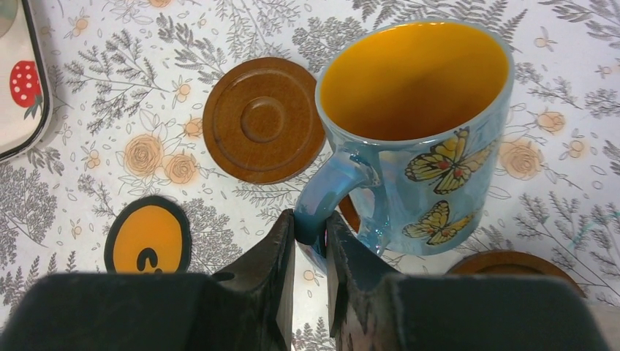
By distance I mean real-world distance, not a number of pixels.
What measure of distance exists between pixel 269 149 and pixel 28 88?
0.852 ft

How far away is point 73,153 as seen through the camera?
30.1 cm

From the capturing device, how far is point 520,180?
9.56 inches

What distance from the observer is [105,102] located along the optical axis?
0.302 meters

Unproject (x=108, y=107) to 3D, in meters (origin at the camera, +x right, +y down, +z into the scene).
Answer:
(-0.197, -0.069, 0.301)

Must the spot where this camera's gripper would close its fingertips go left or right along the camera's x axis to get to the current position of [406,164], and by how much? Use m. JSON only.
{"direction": "right", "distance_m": 0.039}

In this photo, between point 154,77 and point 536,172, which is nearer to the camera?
point 536,172

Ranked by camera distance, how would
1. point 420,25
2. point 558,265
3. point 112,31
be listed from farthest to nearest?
point 112,31, point 558,265, point 420,25

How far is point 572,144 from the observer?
0.789 feet

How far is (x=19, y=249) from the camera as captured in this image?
11.69 inches

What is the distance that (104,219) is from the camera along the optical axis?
0.945 feet

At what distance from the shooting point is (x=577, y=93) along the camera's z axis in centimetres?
24.4

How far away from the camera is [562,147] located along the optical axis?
0.792 feet

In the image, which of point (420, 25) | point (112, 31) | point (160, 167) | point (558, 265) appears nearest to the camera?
point (420, 25)

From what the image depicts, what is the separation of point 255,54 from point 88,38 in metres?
0.177

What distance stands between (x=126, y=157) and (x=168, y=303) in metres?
0.307

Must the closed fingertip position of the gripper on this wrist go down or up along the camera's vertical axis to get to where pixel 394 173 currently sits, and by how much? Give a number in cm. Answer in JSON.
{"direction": "up", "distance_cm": 2.1}

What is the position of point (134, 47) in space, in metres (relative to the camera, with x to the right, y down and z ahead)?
(-0.174, -0.128, 0.305)

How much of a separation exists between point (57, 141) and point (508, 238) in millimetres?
412

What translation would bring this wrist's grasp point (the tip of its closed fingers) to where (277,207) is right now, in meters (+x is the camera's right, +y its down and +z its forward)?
(-0.029, 0.005, 0.118)

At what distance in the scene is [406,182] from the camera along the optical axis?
137 millimetres

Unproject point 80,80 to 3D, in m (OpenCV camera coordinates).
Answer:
(-0.230, -0.098, 0.309)

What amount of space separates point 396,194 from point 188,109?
22.2 cm

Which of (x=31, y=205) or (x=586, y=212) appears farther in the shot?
(x=31, y=205)

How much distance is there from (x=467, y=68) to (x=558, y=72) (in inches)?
6.21

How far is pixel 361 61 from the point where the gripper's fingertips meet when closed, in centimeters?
8.6
